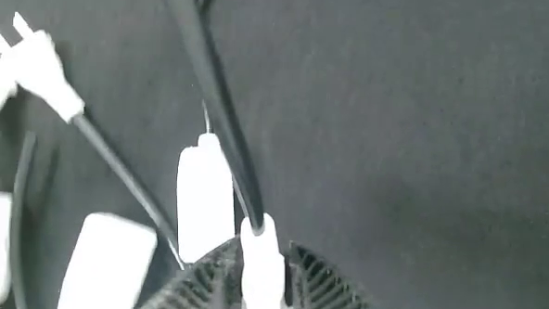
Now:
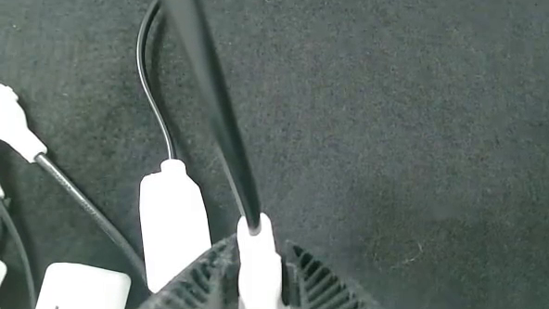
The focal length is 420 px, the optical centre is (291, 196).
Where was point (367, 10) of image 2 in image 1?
[413, 11]
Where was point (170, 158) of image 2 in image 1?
[207, 131]
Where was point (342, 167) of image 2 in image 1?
[362, 163]
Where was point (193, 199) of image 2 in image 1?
[223, 177]
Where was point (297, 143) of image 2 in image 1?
[324, 133]
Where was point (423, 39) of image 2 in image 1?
[459, 51]
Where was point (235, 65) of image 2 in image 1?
[276, 44]
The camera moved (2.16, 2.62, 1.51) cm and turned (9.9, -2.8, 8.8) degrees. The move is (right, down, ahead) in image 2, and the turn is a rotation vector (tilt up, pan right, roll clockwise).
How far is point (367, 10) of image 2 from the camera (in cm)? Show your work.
Same point in image 1: (413, 11)
Lens distortion: small
Without the rotation = (413, 11) rotated by (-9.9, 2.8, -8.8) degrees = (404, 73)
Disparity in y = 73 - 10 = 63 px
Pixels from centre = 73 - 196 = -123 px
Depth = (focal length × move down - pixels from centre × move ahead) / disparity = (420 × 2.62 - (-123) × 1.51) / 63 = (1100.4 - (-185.73)) / 63 = 1286.13 / 63 = 20.4 cm
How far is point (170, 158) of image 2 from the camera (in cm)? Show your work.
Same point in image 1: (207, 131)
Lens distortion: small
Without the rotation = (207, 131) rotated by (-9.9, 2.8, -8.8) degrees = (226, 216)
Disparity in y = 216 - 158 = 58 px
Pixels from centre = 216 - 196 = 20 px
Depth = (focal length × move down - pixels from centre × move ahead) / disparity = (420 × 2.62 - 20 × 1.51) / 58 = (1100.4 - 30.2) / 58 = 1070.2 / 58 = 18.5 cm
